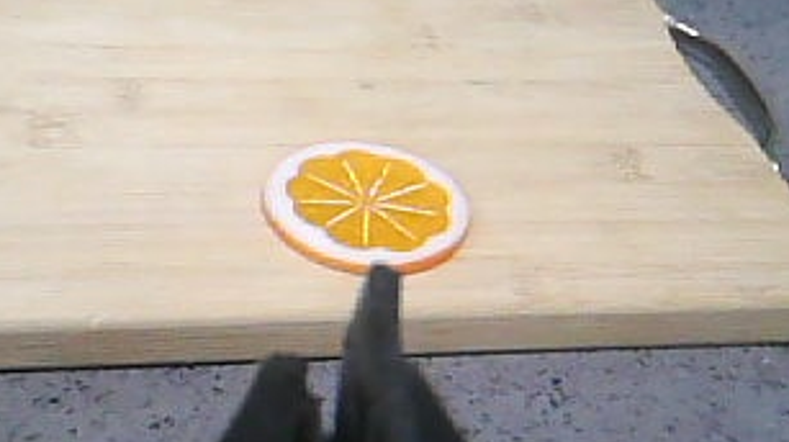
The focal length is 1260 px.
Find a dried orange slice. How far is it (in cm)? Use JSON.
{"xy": [353, 206], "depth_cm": 35.0}
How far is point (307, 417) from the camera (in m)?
0.11
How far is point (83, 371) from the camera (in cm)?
31.7
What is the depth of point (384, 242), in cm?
33.8
